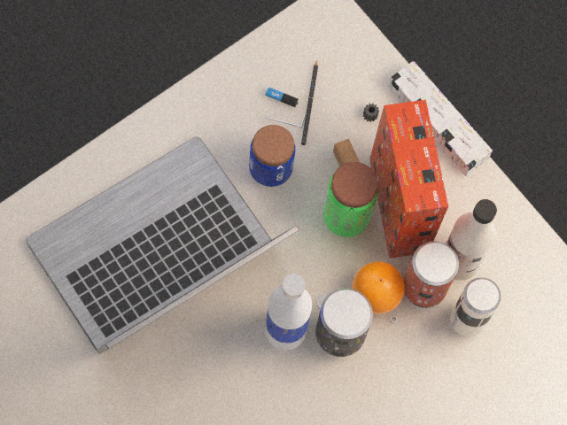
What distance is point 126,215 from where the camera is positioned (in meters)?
2.307

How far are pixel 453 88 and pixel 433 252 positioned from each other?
1295 millimetres

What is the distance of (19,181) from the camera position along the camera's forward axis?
3316 mm

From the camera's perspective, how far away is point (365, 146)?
237.5cm

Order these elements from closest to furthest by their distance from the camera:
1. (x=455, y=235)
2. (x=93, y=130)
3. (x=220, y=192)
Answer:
1. (x=455, y=235)
2. (x=220, y=192)
3. (x=93, y=130)

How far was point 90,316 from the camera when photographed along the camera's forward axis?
225.4 cm

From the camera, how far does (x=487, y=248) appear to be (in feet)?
7.164

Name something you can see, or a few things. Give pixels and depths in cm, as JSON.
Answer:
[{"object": "bottle", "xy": [473, 238], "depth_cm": 215.9}, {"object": "can", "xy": [431, 274], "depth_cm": 218.3}]

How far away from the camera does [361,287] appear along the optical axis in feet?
7.340

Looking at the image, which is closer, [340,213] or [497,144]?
[340,213]

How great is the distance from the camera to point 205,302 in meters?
2.281

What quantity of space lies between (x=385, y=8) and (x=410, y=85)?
1.153 metres

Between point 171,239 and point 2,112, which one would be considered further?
point 2,112

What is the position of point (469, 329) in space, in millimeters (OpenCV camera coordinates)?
(269, 169, 2240)

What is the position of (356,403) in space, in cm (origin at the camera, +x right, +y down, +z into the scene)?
(10.5, 27.5, 224.1)

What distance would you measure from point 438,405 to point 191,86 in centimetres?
61.7

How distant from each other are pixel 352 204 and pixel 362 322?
168 millimetres

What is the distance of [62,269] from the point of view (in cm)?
227.5
